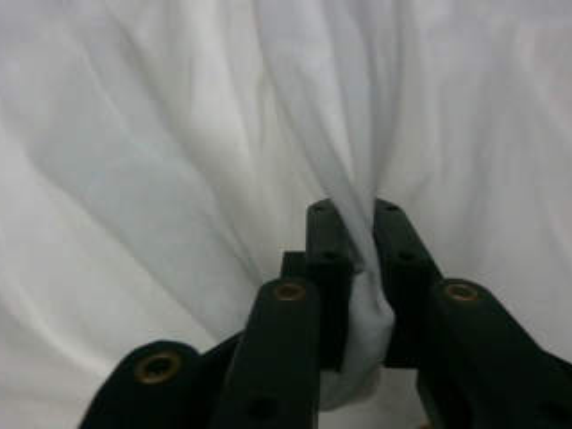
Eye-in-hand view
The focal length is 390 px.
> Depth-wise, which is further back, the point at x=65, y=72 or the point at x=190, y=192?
point at x=65, y=72
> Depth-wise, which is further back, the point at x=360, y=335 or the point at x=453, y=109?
point at x=453, y=109
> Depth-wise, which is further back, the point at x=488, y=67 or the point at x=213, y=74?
point at x=488, y=67
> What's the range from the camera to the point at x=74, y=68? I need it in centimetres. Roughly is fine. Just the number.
18
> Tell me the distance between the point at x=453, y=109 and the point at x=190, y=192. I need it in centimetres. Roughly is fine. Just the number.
13
